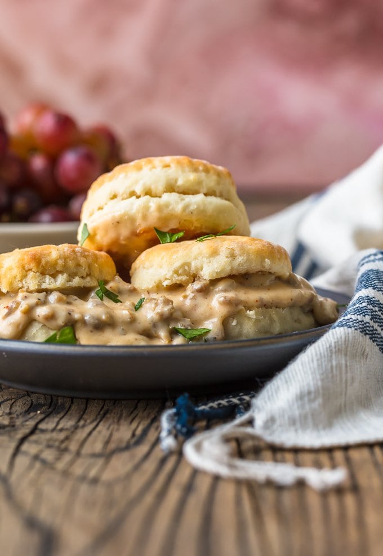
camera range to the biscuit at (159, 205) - 41.6 centimetres.
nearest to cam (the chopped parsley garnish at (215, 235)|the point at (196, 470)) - The point at (196, 470).
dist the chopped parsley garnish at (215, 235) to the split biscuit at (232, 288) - 3.8 centimetres.
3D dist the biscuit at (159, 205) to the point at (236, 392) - 8.9 centimetres.
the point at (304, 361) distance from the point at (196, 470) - 6.4 centimetres.
